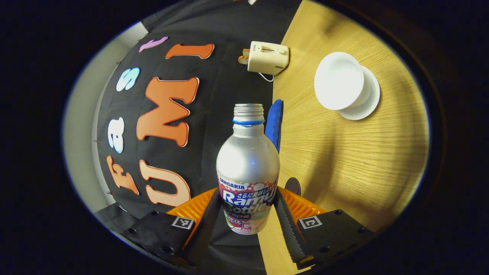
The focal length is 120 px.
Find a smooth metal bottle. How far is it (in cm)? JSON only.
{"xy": [248, 162], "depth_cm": 9.1}
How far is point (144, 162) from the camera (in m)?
0.41
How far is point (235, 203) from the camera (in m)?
0.10
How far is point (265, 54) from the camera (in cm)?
32.5
